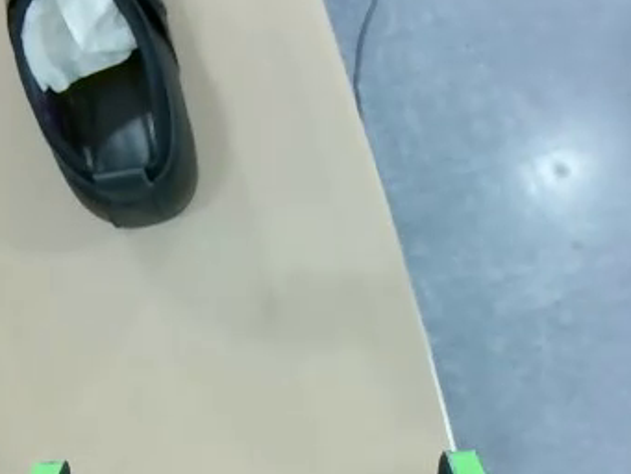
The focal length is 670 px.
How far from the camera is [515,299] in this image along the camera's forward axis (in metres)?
1.314

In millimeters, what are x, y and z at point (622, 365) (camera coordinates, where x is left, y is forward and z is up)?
(-664, 1328, -264)

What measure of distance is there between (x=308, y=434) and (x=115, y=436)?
0.117 m

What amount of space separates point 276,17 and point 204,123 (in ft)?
0.252

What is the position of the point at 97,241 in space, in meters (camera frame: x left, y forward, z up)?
(0.127, 0.379, -0.002)

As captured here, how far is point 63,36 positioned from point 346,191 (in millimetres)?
180

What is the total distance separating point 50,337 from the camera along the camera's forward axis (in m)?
0.377

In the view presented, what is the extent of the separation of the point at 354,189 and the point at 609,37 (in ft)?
3.935

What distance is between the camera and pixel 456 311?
130.7 centimetres

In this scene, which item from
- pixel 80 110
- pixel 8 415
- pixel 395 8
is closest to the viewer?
pixel 80 110

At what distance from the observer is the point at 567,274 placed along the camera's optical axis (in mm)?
1321

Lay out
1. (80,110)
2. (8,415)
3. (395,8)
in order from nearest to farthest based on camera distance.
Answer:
(80,110), (8,415), (395,8)

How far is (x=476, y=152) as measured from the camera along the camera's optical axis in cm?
131.1

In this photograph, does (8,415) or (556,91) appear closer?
(8,415)

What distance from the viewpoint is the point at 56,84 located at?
0.331 metres

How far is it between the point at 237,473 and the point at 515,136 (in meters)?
1.089

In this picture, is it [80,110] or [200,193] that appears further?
[200,193]

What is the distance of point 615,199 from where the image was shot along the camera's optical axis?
1.330 meters

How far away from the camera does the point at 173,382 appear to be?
384 millimetres

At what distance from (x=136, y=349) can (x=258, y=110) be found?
157mm

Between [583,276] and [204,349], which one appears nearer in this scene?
[204,349]

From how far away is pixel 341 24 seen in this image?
1.298m

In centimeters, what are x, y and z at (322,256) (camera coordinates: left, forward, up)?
(-0.4, 39.0, -1.1)
